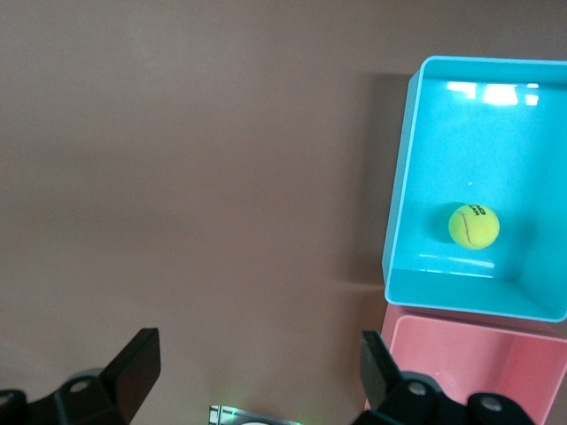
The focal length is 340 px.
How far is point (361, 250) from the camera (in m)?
0.563
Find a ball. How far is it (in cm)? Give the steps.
Pixel: (474, 227)
Edge pixels: (474, 204), (474, 249)
Size in pixels = 249 - 204 = 45 px
Real size ~ 6.3 cm
Distance from the camera = focal length * real size / size in pixels = 340 * 6.3 / 45 = 47.6 cm
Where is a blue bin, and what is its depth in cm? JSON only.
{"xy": [398, 204], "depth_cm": 45.6}
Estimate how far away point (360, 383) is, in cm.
63.6
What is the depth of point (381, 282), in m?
0.575
